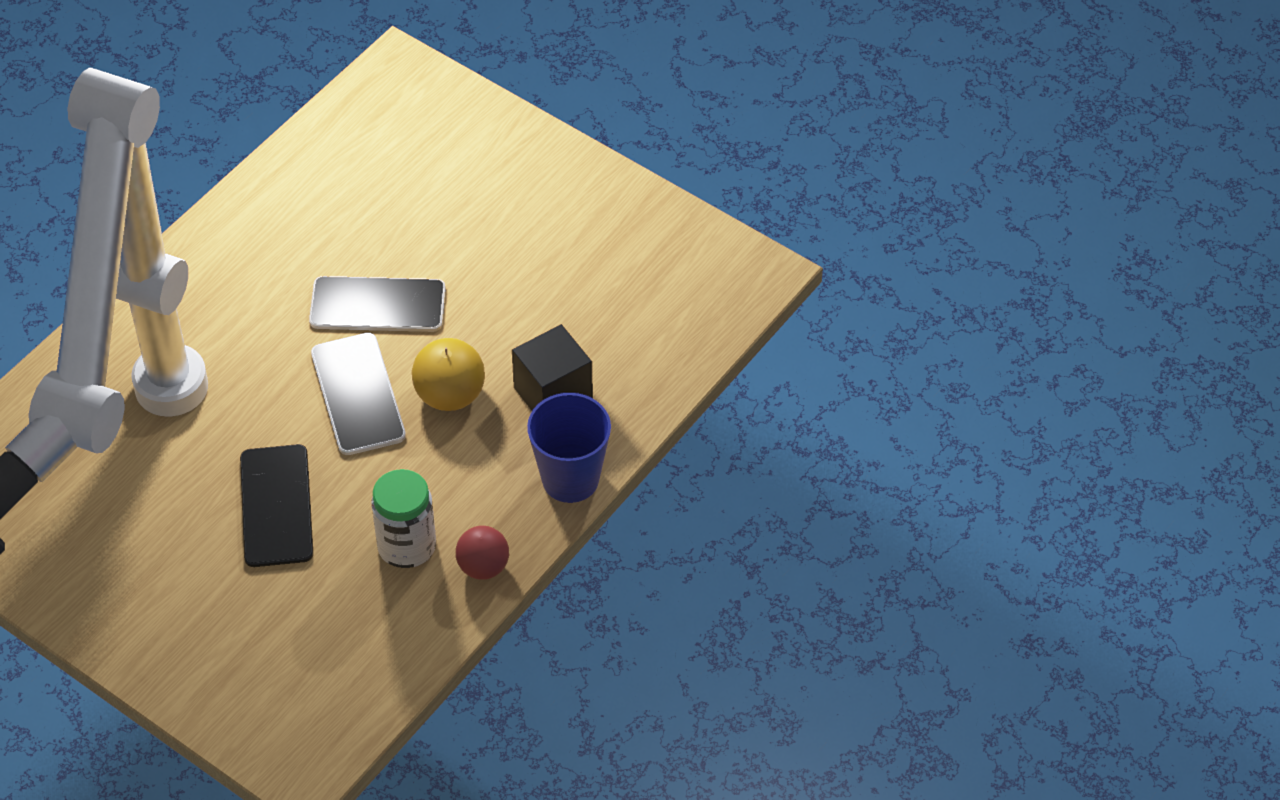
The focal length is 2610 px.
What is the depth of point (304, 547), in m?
2.770
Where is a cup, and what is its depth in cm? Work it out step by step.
Pixel: (569, 444)
Endpoints: (559, 394), (589, 496)
Apparent size = sqrt((589 - 559)^2 + (496 - 394)^2) = 106 px
Actual size: about 11.4 cm
Depth = focal length * actual size / apparent size = 2610 * 11.4 / 106 = 280.7 cm
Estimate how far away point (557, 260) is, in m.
3.015
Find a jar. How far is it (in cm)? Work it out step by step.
Pixel: (403, 518)
Endpoints: (374, 522), (433, 514)
Apparent size = sqrt((433 - 374)^2 + (522 - 514)^2) = 60 px
Actual size: about 6.1 cm
Depth = focal length * actual size / apparent size = 2610 * 6.1 / 60 = 265.3 cm
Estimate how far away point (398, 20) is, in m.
4.544
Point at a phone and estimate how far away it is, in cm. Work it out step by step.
Pixel: (276, 505)
Endpoints: (242, 507), (310, 503)
Apparent size = sqrt((310 - 242)^2 + (507 - 503)^2) = 68 px
Actual size: about 7.3 cm
Depth = focal length * actual size / apparent size = 2610 * 7.3 / 68 = 280.2 cm
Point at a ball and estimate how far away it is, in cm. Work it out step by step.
Pixel: (482, 552)
Endpoints: (470, 576), (494, 528)
Apparent size = sqrt((494 - 470)^2 + (576 - 528)^2) = 54 px
Actual size: about 5.6 cm
Depth = focal length * actual size / apparent size = 2610 * 5.6 / 54 = 270.7 cm
